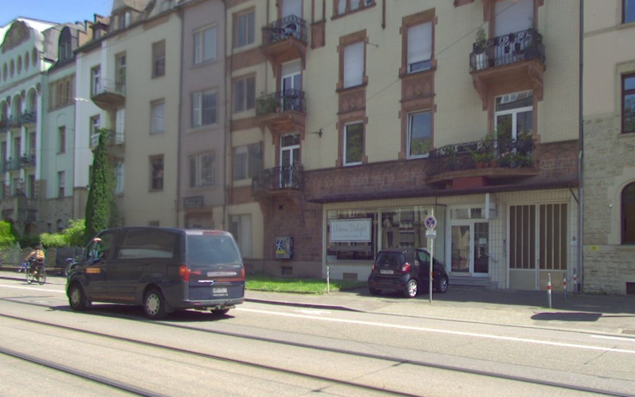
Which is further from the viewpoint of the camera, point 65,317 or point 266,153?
point 266,153

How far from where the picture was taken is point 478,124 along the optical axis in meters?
19.8

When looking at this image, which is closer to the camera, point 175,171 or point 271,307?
point 271,307

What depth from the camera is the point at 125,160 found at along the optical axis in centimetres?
3621

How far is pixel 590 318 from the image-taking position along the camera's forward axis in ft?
36.9

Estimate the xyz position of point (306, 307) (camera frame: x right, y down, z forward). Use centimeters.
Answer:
(-25, 259, 1279)

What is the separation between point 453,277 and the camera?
19286mm

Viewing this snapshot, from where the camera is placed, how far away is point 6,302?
12413 mm

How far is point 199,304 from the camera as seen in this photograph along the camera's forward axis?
10.4 m

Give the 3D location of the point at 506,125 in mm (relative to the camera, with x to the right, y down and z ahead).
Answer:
(7404, -2794, 20297)

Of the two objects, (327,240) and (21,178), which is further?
(21,178)

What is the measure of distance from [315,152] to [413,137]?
516cm

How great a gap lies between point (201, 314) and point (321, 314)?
2485 mm

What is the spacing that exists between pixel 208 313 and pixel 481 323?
18.6 ft

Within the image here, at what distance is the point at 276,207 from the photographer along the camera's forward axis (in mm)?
26776

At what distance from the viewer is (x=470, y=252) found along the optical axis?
22600 millimetres

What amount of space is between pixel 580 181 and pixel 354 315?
10.3 meters

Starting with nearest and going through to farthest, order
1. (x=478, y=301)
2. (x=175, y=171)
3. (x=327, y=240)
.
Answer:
(x=478, y=301) < (x=327, y=240) < (x=175, y=171)

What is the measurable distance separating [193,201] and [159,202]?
105 inches

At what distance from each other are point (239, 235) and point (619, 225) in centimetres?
1257

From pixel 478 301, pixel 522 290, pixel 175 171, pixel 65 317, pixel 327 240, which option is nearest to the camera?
pixel 65 317

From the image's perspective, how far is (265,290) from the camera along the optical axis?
11.1 meters

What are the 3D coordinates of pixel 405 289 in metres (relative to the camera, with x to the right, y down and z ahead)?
(2.89, 2.91, 16.96)
